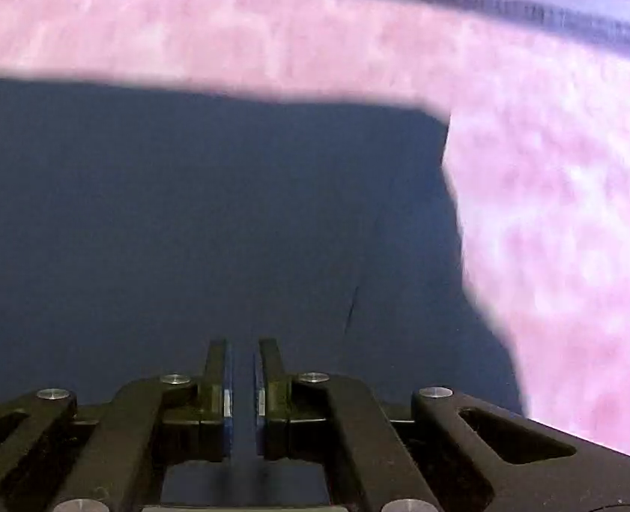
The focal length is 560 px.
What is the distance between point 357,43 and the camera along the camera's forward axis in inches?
24.78

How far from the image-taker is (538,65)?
63.3 cm

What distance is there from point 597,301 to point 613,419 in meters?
0.09

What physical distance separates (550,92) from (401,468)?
608 millimetres

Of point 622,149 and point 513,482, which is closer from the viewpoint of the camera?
point 513,482

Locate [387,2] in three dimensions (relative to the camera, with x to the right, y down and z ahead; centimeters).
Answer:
(11.2, -36.1, 74.4)

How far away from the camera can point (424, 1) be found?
0.75 m

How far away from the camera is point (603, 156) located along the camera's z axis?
1.586 feet

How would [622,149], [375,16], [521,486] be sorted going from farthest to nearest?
[375,16] > [622,149] > [521,486]

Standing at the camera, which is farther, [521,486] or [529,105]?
[529,105]

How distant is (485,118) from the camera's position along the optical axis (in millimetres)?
517

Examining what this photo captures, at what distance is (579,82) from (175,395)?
26.06 inches

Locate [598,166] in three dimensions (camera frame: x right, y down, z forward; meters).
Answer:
(0.265, -0.078, 0.469)

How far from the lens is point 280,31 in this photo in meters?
0.64

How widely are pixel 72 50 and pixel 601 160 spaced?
585 millimetres

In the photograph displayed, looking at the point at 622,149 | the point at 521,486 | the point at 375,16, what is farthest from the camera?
the point at 375,16

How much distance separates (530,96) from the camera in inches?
22.23

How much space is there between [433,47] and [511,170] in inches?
10.40

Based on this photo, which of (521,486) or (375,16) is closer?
(521,486)

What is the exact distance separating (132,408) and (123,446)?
0.045 feet

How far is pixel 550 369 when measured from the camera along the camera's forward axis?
295 millimetres

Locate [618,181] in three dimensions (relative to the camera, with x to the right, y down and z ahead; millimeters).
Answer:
(278, -62, 453)

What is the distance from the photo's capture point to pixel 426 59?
61.4 cm
